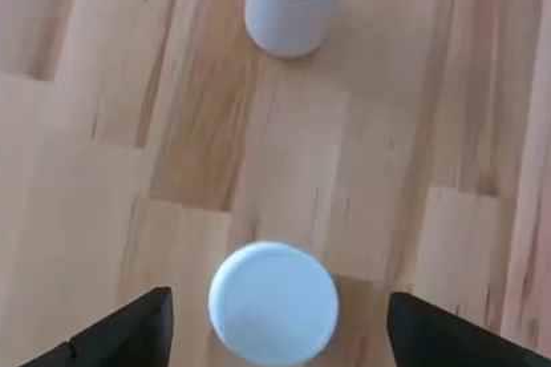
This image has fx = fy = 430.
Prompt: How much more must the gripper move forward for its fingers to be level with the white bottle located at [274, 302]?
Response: 12 mm

